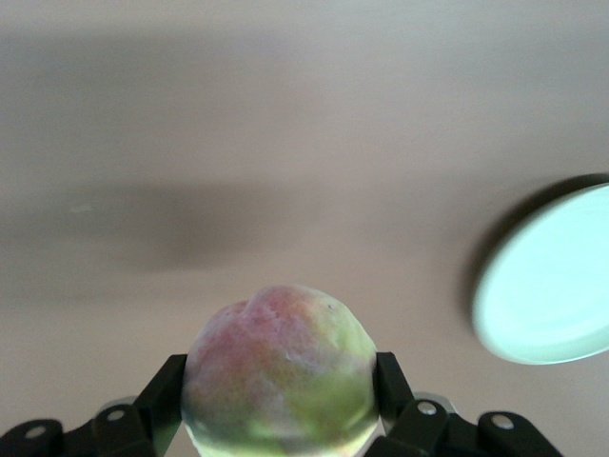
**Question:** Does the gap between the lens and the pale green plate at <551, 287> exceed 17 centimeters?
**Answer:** yes

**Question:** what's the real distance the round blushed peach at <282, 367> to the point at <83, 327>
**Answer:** about 31.9 centimeters

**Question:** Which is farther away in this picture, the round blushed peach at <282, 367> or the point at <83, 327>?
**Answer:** the point at <83, 327>

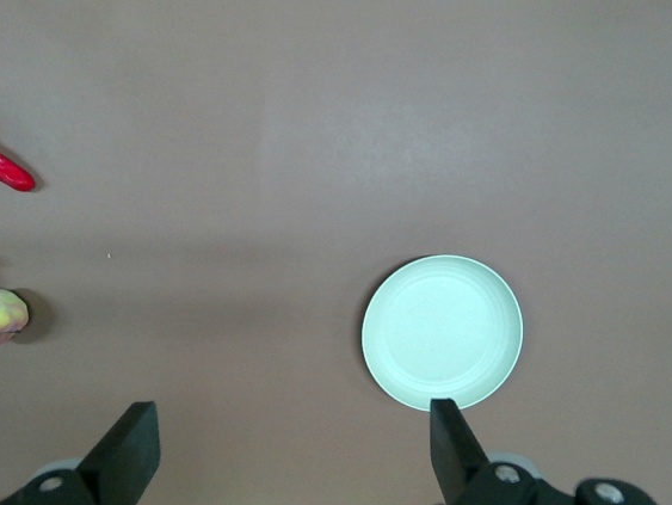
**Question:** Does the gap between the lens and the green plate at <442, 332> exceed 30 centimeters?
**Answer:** yes

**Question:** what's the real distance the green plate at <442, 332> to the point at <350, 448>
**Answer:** about 21.9 centimeters

